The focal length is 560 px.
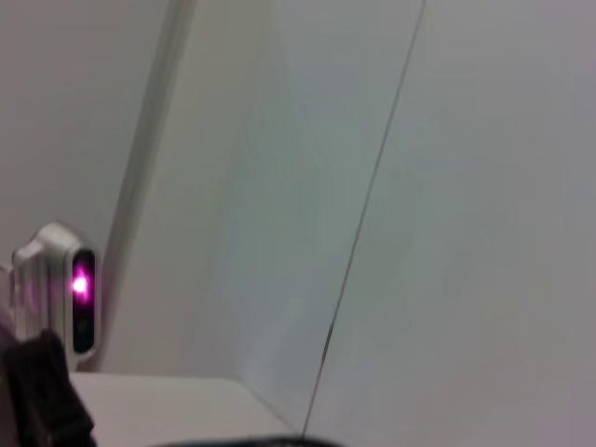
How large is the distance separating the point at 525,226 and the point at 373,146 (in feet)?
0.701

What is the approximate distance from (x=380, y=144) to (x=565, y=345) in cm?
29.4

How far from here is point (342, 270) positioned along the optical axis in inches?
26.45

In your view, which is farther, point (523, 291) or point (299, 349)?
point (299, 349)

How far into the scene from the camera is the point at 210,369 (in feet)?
2.902

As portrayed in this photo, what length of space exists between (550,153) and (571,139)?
0.020m

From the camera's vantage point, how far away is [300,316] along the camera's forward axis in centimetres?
72.6

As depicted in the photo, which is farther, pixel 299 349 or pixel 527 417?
pixel 299 349

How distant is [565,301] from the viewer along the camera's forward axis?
45.6cm

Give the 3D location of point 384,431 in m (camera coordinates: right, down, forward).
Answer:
(0.083, 0.215, 0.591)

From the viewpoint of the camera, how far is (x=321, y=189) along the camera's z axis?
2.355 ft

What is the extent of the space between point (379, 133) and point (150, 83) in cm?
57.6

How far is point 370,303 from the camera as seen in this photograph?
63.0 cm

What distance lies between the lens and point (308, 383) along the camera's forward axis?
2.294ft

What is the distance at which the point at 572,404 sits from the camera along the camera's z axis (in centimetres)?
43.9

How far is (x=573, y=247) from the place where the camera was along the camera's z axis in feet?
1.503

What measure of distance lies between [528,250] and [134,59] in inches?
32.03

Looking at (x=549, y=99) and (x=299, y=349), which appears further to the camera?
(x=299, y=349)

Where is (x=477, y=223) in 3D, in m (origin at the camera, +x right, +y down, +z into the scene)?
(0.163, -0.003, 0.533)

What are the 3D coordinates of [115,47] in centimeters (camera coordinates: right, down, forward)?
(-34.0, -32.2, 102.5)

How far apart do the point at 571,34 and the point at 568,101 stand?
0.181 feet
